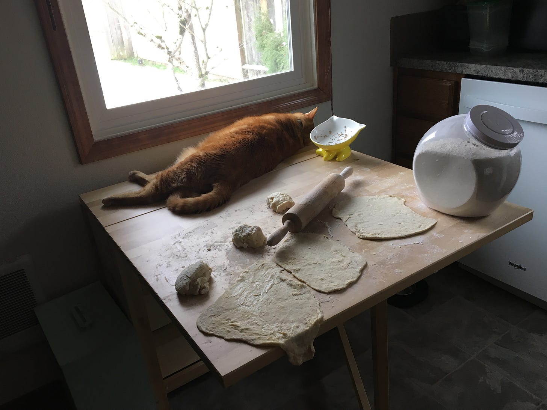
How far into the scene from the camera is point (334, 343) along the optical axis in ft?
5.94

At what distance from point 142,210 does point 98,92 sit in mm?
441

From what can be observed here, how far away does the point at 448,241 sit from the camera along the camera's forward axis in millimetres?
1034

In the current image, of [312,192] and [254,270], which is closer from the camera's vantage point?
[254,270]

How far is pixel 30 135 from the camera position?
4.43 ft

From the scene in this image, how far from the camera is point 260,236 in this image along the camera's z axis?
1076mm

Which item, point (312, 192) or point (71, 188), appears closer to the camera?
point (312, 192)

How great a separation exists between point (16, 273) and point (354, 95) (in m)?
1.55

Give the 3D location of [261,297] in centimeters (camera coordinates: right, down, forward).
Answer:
(-3, 20, 92)

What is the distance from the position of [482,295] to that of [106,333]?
1614mm

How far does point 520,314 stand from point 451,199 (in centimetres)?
108

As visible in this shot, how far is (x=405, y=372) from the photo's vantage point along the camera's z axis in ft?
5.39

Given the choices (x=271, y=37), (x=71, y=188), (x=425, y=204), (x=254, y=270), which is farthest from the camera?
(x=271, y=37)

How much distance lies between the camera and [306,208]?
1.13m

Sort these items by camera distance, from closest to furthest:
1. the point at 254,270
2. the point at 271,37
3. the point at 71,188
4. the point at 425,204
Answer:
the point at 254,270, the point at 425,204, the point at 71,188, the point at 271,37

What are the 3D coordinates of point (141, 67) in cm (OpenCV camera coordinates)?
(-46, -48, 150)

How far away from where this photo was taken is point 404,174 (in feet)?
4.62

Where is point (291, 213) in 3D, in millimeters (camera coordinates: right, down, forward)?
(47, 21, 1106)

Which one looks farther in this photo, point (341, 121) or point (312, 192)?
point (341, 121)

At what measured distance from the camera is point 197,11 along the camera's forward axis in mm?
1562

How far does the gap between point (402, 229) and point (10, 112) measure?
1188 mm

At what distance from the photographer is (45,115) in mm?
1357

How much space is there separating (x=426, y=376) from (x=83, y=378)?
1.19 m
